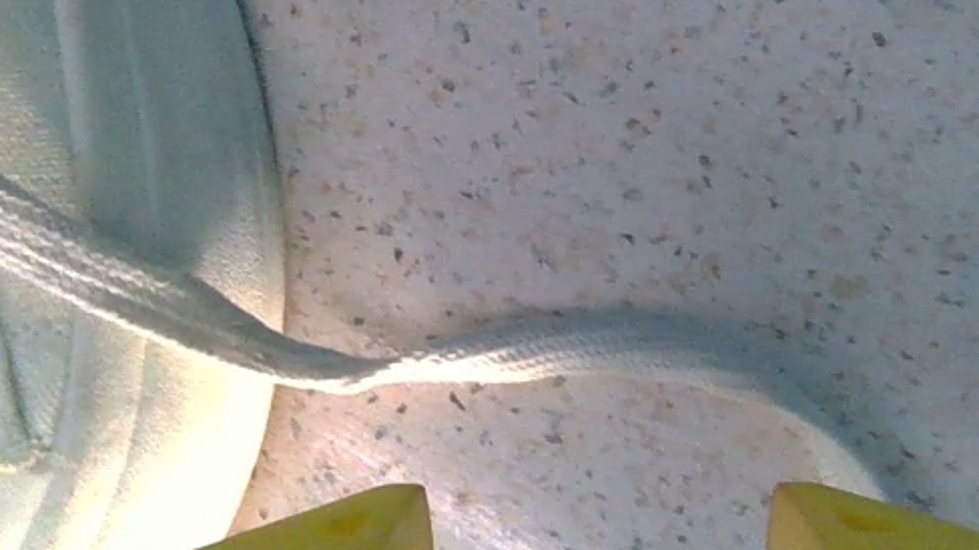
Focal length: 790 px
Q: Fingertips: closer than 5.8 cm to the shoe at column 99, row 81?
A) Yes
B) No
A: B
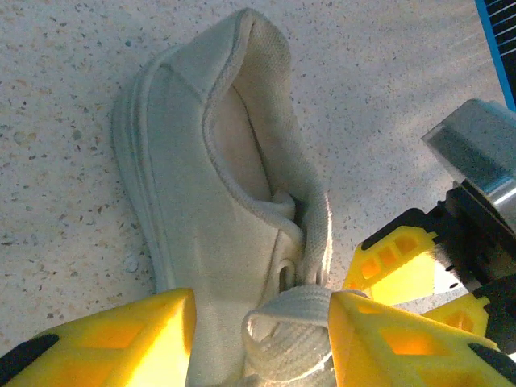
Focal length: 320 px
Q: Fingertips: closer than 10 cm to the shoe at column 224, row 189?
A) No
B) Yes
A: B
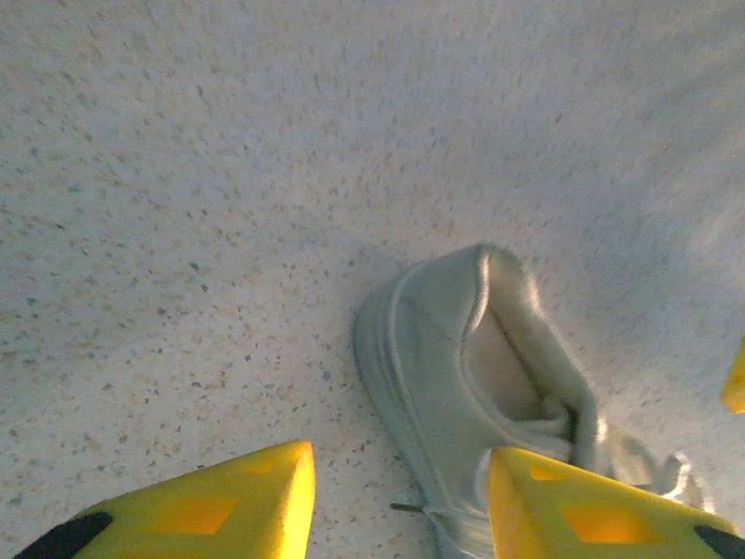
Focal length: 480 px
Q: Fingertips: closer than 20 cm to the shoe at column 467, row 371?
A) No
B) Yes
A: B
